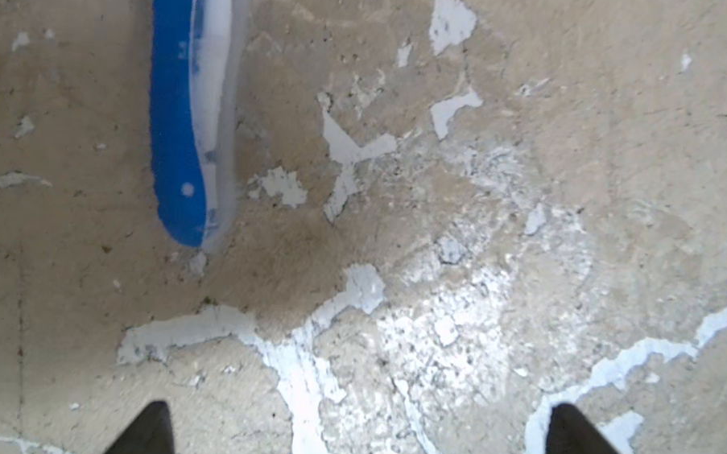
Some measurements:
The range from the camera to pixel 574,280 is 167 millimetres.
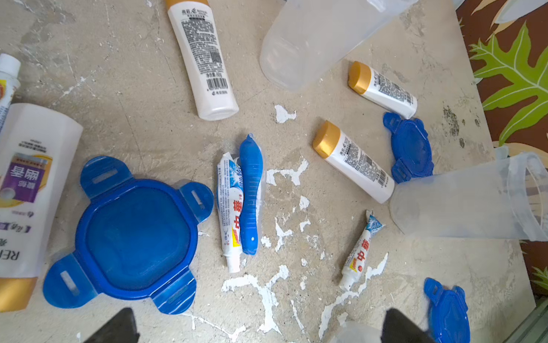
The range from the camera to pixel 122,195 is 187 millimetres.
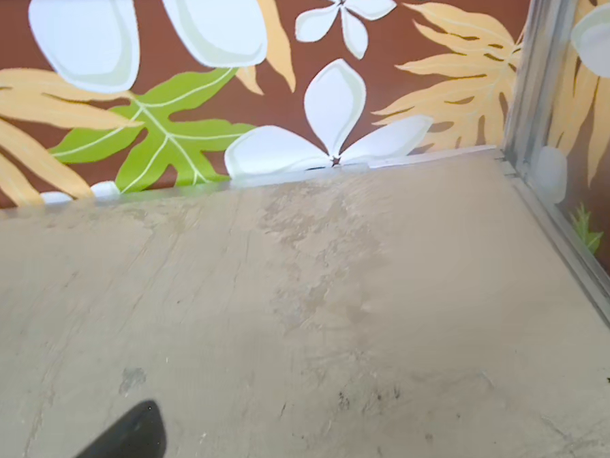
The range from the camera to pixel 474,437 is 288 millimetres.
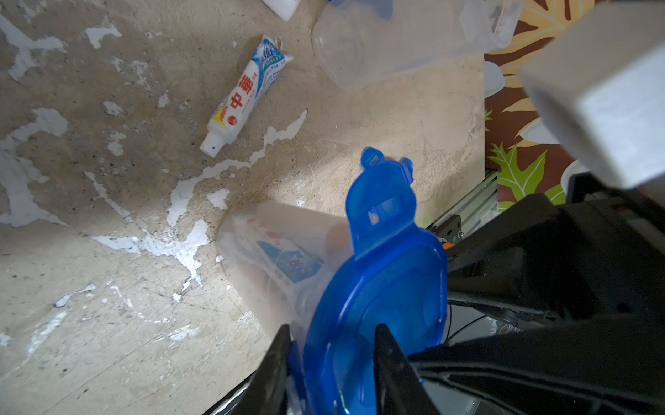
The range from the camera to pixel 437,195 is 395 millimetres.
